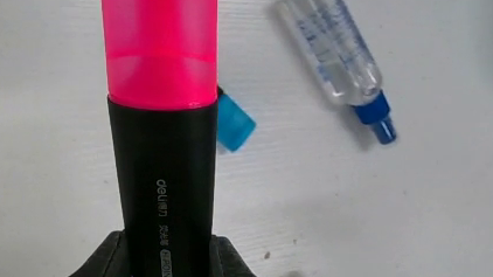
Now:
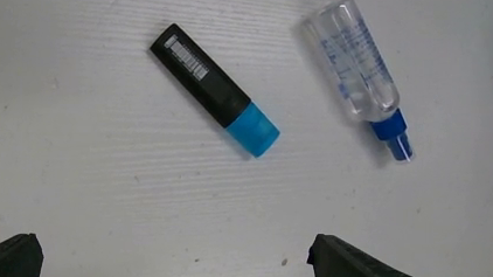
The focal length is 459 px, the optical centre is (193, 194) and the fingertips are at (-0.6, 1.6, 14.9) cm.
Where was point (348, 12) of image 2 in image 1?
out of view
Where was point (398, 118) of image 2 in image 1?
[382, 101]
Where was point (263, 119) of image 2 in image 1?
[237, 111]
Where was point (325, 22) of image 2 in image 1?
[300, 2]
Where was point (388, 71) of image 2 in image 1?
[369, 52]
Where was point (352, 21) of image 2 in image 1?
[329, 0]
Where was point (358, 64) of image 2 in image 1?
[336, 46]
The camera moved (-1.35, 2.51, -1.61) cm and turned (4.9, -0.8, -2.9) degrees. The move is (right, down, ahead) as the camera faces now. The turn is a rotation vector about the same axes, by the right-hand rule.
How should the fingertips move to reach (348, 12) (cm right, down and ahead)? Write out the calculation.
Same point in image 1: out of view, so can't triangulate
Depth ≈ 31.0 cm
Right of the camera ≈ 10.6 cm
Down from the camera ≈ -12.4 cm
From the fingertips = (right, down, depth) − fingertips = (10.6, -12.4, 31.0) − (-0.6, 1.6, 14.9) = (11.2, -14.0, 16.1) cm
Between the fingers? no
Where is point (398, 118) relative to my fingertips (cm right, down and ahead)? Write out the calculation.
Same point in image 1: (382, 101)
Lens distortion: small
Without the rotation = (382, 101) rotated by (-4.9, 0.8, 2.9) degrees = (391, 151)
Shift in y = 151 − 118 = 33 px
Pixels from centre = 151 − 194 = -43 px
Depth = (focal length × move down − pixels from centre × move ahead) ÷ shift = (459 × 2.51 − (-43) × (-1.61)) ÷ 33 = (1152.09 − 69.23) ÷ 33 = 1082.86 ÷ 33 = 32.8 cm
Right of the camera = (x − centre x) × depth ÷ focal length = (398 − 193) × 32.8 ÷ 459 = 14.6 cm
Down from the camera = (y − centre y) × depth ÷ focal length = (118 − 194) × 32.8 ÷ 459 = -5.4 cm
From the fingertips = (right, down, depth) − fingertips = (14.6, -5.4, 32.8) − (-0.6, 1.6, 14.9) = (15.2, -7.0, 17.9) cm
Between the fingers? no
